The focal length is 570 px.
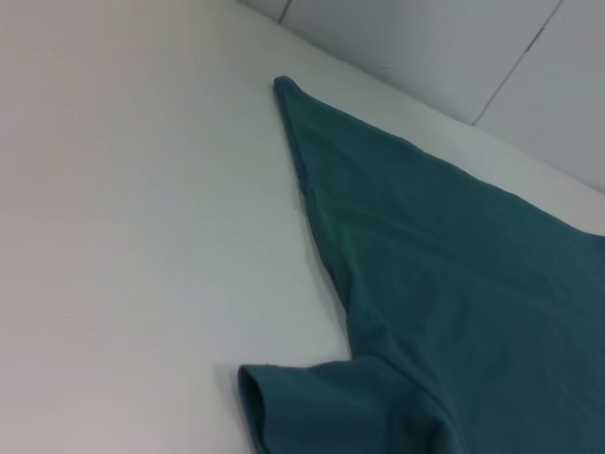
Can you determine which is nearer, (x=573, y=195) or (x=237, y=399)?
(x=237, y=399)

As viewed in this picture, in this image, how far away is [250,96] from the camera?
564 mm

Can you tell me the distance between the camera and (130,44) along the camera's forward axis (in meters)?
0.510

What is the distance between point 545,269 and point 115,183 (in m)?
0.440

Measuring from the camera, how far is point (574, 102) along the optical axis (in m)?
1.057

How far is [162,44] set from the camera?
55.1cm

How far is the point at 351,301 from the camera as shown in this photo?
0.334 m

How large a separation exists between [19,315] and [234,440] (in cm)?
9.6

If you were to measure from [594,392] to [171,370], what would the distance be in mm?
317

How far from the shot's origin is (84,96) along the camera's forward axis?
0.388 meters

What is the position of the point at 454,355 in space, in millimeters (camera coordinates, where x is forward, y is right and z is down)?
(351, 96, 75)

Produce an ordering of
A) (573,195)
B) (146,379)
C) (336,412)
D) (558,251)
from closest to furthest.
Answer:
(146,379) → (336,412) → (558,251) → (573,195)

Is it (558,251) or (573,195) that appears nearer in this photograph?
(558,251)

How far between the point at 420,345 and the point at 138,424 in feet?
0.584

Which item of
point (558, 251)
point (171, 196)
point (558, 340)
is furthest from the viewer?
point (558, 251)

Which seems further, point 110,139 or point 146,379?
point 110,139

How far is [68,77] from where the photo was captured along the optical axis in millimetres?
400

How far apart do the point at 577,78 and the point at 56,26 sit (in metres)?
0.901

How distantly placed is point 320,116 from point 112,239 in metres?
0.368

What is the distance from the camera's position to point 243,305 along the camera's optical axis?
0.970ft

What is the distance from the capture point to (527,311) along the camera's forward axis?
0.469 m

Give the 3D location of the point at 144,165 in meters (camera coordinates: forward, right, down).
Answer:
(0.354, -0.093, -0.040)

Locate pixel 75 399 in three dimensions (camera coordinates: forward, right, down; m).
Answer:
(0.208, -0.079, 0.060)
